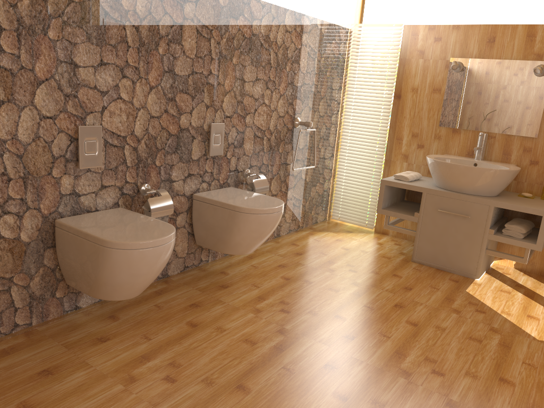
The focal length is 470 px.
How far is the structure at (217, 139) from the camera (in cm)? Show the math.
Opposite edges: (217, 123), (216, 155)
True span ≈ 20.1 cm
Span in the image = √((217 − 216)² + (155 − 123)²) = 32 px
Distance from the camera = focal length × true span ÷ span in the image = 470 × 20.1 ÷ 32 = 295.2 cm
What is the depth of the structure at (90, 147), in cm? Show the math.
Opposite edges: (90, 125), (91, 168)
True span ≈ 19.9 cm
Span in the image = √((91 − 90)² + (168 − 125)²) = 43 px
Distance from the camera = focal length × true span ÷ span in the image = 470 × 19.9 ÷ 43 = 217.5 cm
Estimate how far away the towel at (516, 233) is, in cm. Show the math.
Opposite edges: (501, 230), (530, 233)
True span ≈ 19.7 cm
Span in the image = √((530 − 501)² + (233 − 230)²) = 29 px
Distance from the camera = focal length × true span ÷ span in the image = 470 × 19.7 ÷ 29 = 319.3 cm
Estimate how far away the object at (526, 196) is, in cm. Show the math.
Opposite edges: (518, 194), (534, 197)
True span ≈ 11.1 cm
Span in the image = √((534 − 518)² + (197 − 194)²) = 16 px
Distance from the camera = focal length × true span ÷ span in the image = 470 × 11.1 ÷ 16 = 326.1 cm
